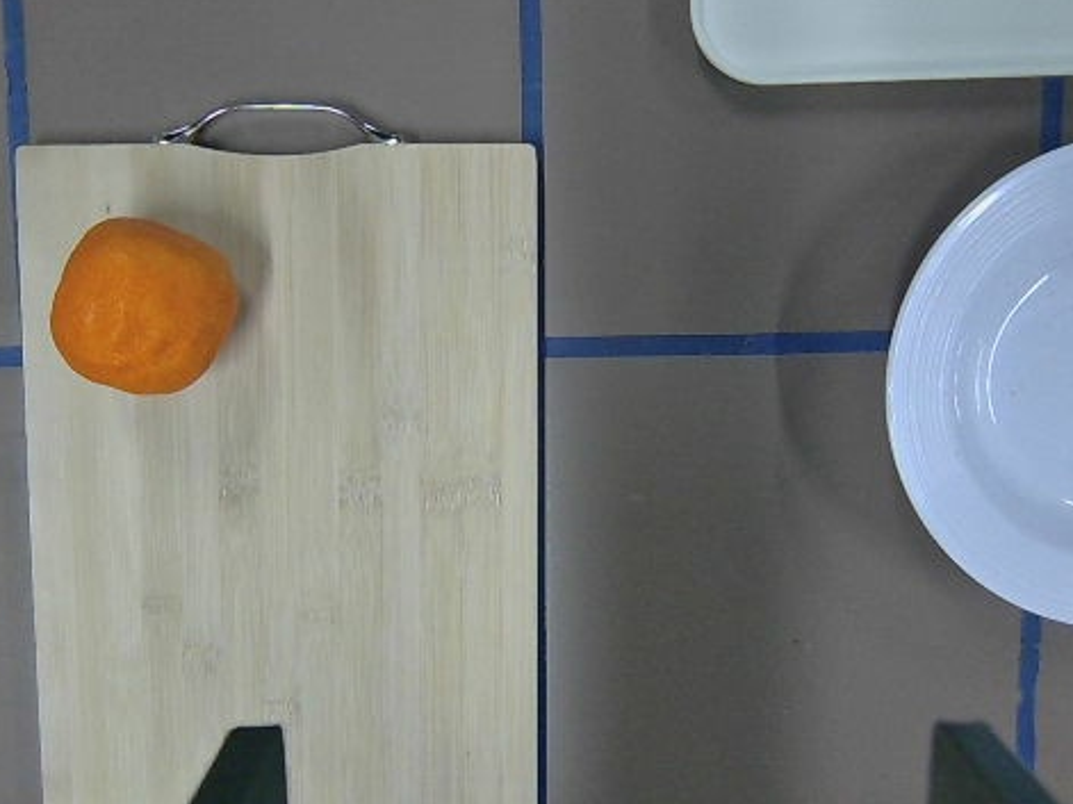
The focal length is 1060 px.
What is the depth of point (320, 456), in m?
0.503
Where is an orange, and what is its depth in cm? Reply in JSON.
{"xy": [146, 306], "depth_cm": 42.4}
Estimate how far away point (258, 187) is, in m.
0.491
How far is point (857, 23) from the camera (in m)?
0.486
